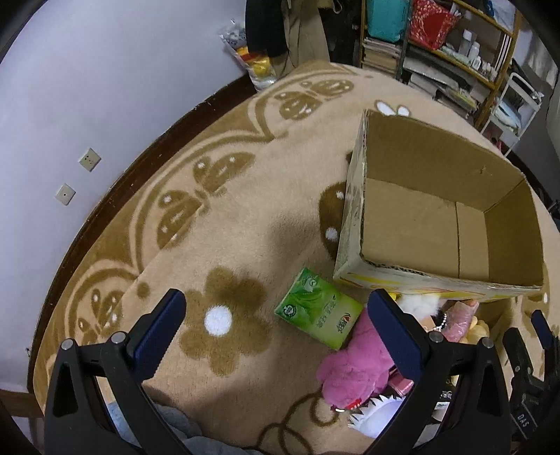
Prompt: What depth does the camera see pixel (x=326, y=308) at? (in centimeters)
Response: 19.0 cm.

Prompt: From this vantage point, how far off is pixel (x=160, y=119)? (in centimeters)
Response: 86.4 cm.

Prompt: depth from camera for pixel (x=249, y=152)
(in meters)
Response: 0.320 m.

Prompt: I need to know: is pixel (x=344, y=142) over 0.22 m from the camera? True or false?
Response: True.

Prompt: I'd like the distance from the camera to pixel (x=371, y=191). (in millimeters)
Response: 251 mm.

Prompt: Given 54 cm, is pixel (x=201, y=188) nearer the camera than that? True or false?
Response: True.

